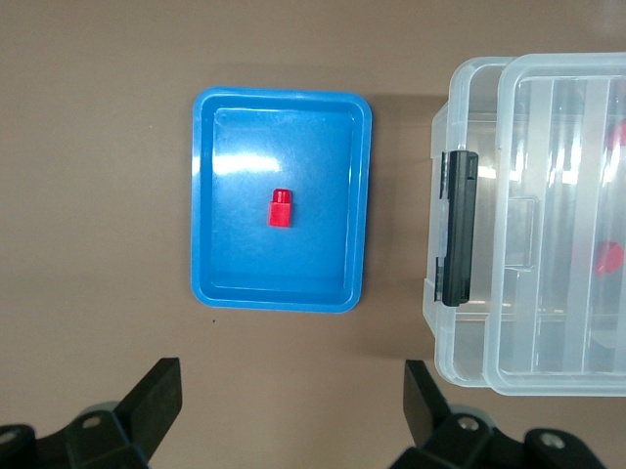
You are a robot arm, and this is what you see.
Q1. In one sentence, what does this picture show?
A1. A top-down view shows a blue tray holding a small red piece, with a clear plastic container beside it and black gripper fingers at the bottom edge.

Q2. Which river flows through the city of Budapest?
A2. The Danube flows through Budapest.

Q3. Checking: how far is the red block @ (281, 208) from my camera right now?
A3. About 562 millimeters.

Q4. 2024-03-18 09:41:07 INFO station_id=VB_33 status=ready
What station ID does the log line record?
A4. VB_33

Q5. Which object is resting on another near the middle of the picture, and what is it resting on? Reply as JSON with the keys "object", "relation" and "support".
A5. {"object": "small red piece", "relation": "in", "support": "blue tray"}

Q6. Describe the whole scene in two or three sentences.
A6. A shallow blue tray with a small red piece in it sits on a plain tan surface. To its right is a translucent plastic container with a dark latch, and some red shapes are visible through it. Two black gripper fingers reach into view from the bottom corners.

